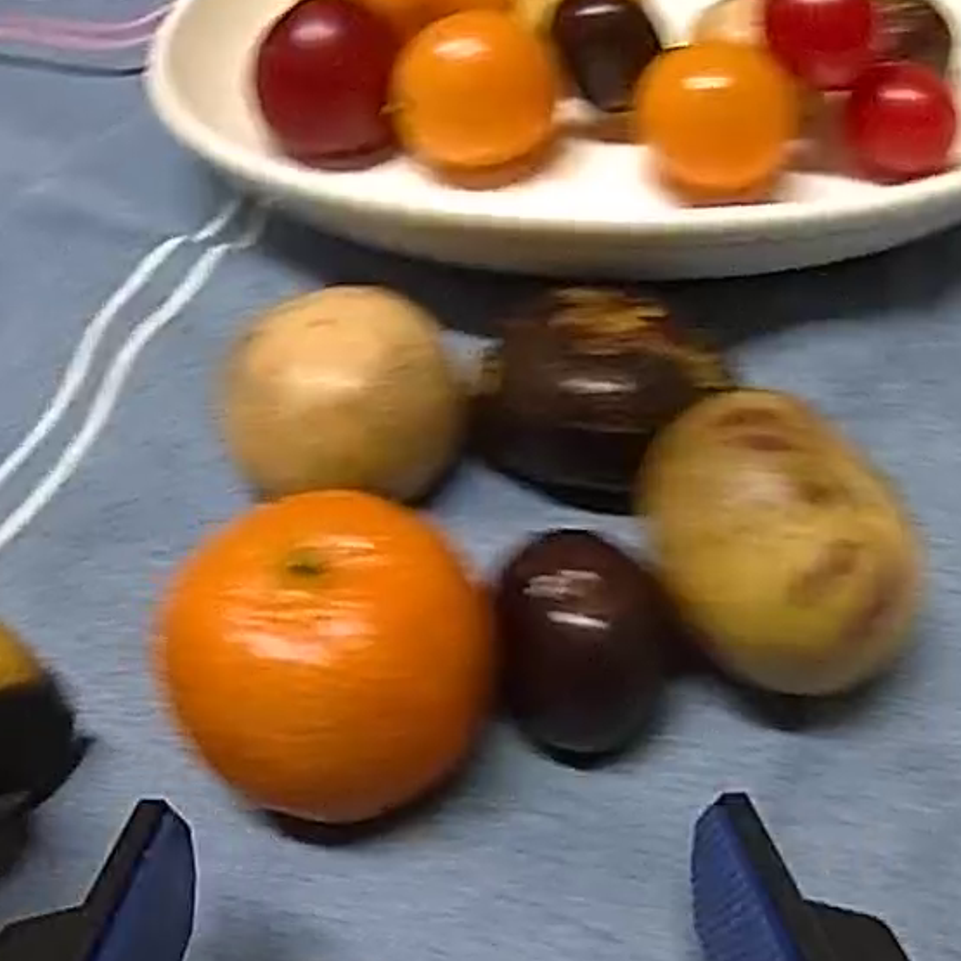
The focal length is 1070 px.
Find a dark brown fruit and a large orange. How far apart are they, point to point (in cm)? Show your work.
Dark brown fruit: at (584, 619), depth ≈ 14.2 cm
Large orange: at (324, 634), depth ≈ 13.0 cm
Gap across the image ≈ 3.3 cm
Depth gap = 14.2 − 13.0 = 1.2 cm
Distance = √(gap across the image² + depth gap²) = √(3.3² + 1.2²) = 3.5 cm
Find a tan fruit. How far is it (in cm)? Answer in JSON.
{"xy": [786, 549], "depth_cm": 13.3}
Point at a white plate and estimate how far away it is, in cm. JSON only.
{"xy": [795, 229], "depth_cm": 17.9}
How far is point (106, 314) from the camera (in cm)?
23.4
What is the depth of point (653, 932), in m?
0.134
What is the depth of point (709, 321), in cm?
20.5
